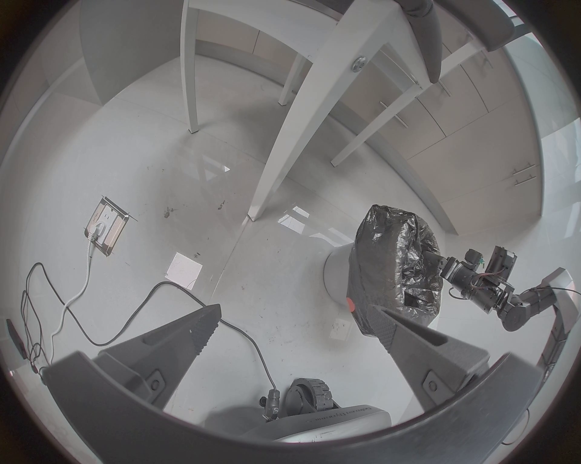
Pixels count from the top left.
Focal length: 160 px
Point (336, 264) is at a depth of 15.3 inches.
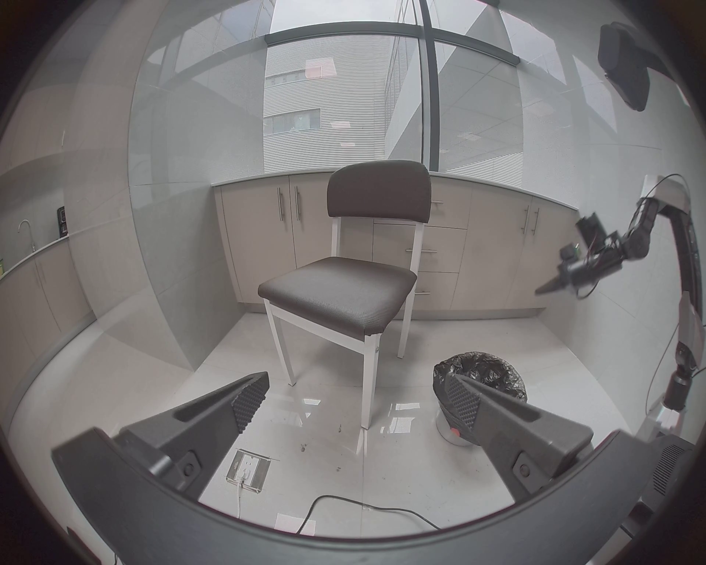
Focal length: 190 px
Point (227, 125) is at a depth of 28.7 inches.
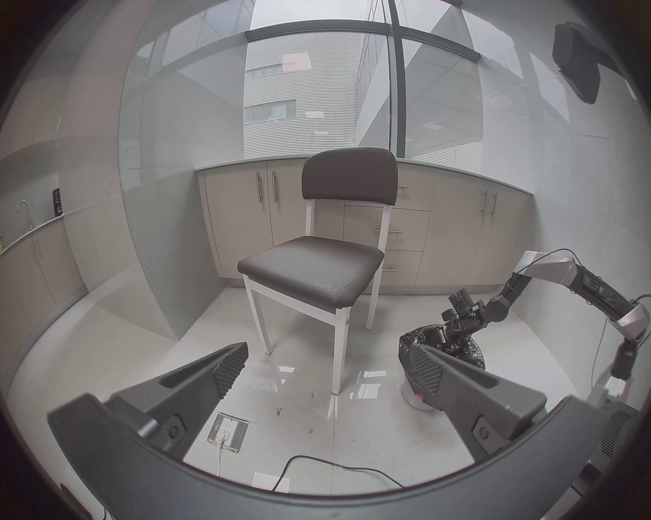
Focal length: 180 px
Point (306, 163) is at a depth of 26.4 inches.
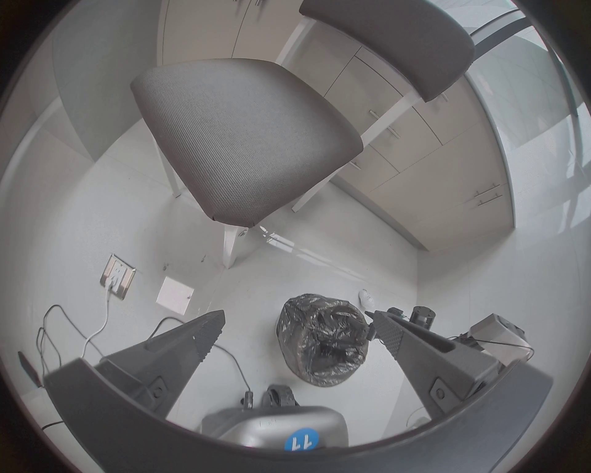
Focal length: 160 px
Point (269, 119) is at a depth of 7.5 inches.
